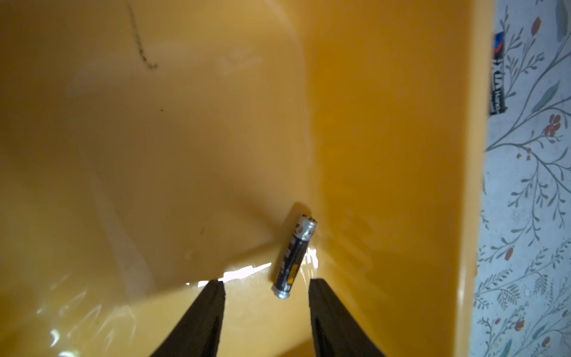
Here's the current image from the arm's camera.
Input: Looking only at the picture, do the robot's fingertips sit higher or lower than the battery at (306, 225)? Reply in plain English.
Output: In the picture, the robot's fingertips appear lower than the battery at (306, 225).
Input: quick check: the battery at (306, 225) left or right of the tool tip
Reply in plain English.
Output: Aligning the TCP with the battery at (306, 225) requires a shift to the right.
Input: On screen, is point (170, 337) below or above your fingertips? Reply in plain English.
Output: In the picture, point (170, 337) is below the fingertips.
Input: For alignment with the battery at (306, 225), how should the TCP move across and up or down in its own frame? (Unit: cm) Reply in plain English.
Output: To center the battery at (306, 225) on the tool axis, the gripper moves 1.7 centimetres to the right and 2.3 centimetres up.
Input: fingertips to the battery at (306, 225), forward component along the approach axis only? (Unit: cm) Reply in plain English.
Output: The forward offset of the battery at (306, 225) from the gripper's fingertips along the gripper's pointing direction is 1.6 centimetres.
